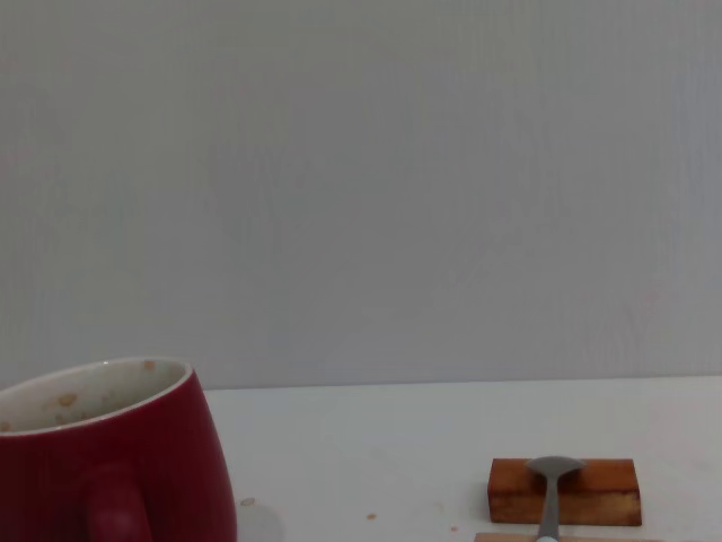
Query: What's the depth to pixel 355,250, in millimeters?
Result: 450 mm
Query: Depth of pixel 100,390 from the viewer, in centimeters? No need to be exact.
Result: 29 cm
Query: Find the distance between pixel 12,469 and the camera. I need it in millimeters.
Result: 223 mm
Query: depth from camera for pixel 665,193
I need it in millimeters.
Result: 403 mm
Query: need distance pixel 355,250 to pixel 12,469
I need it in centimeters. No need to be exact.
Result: 26 cm
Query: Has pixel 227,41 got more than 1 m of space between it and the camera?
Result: no
